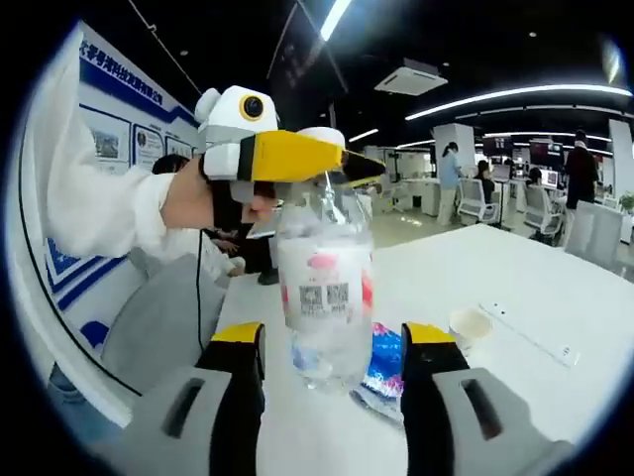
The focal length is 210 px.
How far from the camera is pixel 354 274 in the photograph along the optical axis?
0.333 feet

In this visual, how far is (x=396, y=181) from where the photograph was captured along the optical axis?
16.628 ft

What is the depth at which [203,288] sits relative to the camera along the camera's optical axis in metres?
0.48

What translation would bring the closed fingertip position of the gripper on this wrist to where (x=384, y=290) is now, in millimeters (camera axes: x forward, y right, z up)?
(373, 131, -93)

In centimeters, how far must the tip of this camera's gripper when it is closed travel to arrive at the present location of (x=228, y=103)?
19.6

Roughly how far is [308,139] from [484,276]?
23.97 inches

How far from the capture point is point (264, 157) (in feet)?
0.32

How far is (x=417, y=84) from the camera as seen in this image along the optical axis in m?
2.58

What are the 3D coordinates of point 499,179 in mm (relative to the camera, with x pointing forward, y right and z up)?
(2447, 2754, 821)

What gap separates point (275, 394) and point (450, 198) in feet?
12.37

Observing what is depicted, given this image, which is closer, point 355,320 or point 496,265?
point 355,320

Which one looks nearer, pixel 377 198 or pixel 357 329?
pixel 357 329

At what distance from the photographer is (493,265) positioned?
503 mm

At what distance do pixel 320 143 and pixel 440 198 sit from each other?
4.28 meters

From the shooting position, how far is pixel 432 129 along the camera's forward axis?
456.1 cm

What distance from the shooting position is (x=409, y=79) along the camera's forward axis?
2.43 m

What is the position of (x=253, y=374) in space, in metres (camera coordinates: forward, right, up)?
(0.062, -0.029, -0.055)

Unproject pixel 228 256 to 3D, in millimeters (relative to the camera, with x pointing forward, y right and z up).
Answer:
(1094, -571, -144)

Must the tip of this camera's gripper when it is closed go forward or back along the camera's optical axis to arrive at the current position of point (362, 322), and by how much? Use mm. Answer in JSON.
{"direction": "back", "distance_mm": 21}

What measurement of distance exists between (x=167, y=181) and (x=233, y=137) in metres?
0.10

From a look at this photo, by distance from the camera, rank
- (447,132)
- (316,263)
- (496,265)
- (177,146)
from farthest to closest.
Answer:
(447,132) > (177,146) > (496,265) > (316,263)

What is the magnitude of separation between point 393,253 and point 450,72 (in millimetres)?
3568

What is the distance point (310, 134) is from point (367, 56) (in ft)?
10.85

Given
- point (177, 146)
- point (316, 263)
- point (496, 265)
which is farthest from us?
point (177, 146)

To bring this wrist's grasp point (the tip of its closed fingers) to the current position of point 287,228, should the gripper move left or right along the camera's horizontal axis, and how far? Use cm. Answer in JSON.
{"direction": "left", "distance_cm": 3.2}

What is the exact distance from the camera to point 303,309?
101mm
